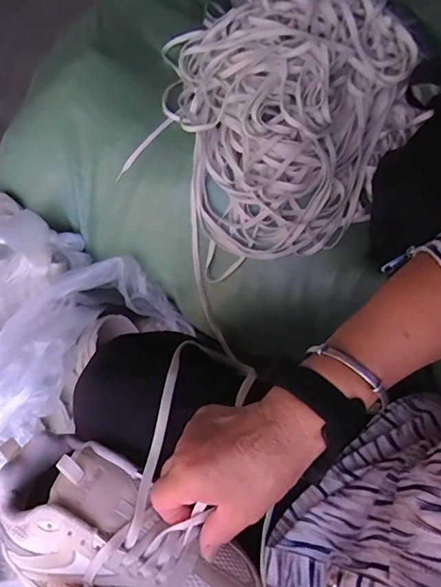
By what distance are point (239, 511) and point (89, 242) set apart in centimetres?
51.8

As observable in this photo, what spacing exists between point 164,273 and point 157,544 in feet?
1.36

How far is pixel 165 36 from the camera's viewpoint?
0.72m

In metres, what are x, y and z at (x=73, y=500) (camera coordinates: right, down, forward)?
(-0.109, 0.154, 0.307)

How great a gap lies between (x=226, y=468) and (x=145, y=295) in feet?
1.38

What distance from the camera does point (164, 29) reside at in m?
0.74

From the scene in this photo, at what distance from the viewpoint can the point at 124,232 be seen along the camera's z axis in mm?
643

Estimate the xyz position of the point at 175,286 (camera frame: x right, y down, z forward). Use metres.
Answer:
(-0.072, -0.010, 0.671)

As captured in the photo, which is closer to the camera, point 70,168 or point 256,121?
point 256,121

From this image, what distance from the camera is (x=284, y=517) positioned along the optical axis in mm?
351

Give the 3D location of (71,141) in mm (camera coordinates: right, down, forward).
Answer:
(-226, -227, 653)

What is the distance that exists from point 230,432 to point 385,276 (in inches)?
14.47

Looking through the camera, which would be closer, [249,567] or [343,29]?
[249,567]

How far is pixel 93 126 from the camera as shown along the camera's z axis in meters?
0.64

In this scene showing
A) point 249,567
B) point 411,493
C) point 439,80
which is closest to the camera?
point 411,493

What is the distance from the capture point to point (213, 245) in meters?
0.61

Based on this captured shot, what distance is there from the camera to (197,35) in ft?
2.22

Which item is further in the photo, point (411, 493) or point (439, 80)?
point (439, 80)

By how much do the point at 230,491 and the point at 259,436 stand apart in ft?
0.13

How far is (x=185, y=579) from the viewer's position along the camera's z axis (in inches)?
12.15

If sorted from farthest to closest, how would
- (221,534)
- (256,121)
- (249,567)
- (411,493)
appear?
(256,121), (249,567), (221,534), (411,493)

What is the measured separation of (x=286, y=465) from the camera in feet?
0.93

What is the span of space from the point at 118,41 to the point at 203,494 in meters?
0.70
